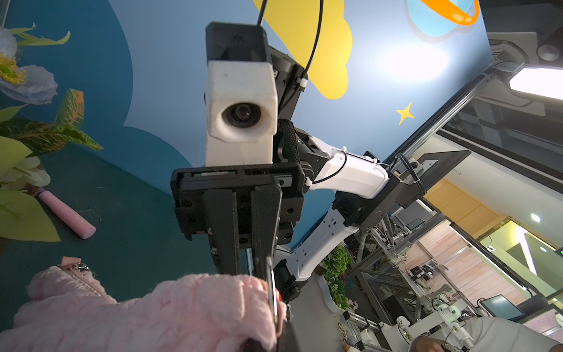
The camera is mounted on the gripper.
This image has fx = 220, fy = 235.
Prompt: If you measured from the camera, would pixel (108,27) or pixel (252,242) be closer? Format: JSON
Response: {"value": "pixel (252,242)"}

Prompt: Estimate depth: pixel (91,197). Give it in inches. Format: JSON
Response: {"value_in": 17.5}

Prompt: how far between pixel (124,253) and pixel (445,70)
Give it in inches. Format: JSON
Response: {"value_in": 37.3}

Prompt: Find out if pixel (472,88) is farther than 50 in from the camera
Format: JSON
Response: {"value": false}

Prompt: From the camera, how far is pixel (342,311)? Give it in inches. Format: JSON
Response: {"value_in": 30.9}

